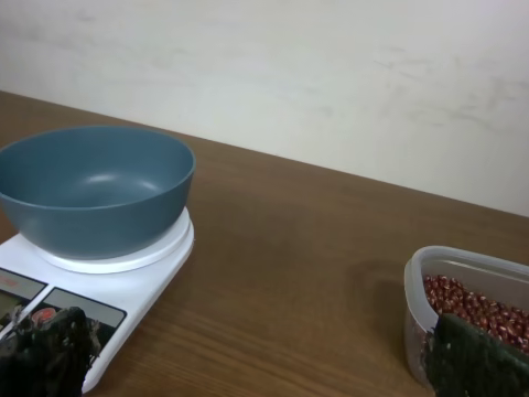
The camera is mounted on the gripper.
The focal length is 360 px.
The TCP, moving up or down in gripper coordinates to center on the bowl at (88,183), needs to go 7.3cm down.
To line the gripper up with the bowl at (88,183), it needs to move 18.9cm left.
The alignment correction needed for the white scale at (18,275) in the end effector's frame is 20.4cm left and 10.9cm down.
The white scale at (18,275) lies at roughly 29.4cm from the camera.
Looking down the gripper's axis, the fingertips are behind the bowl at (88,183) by 27.9cm.
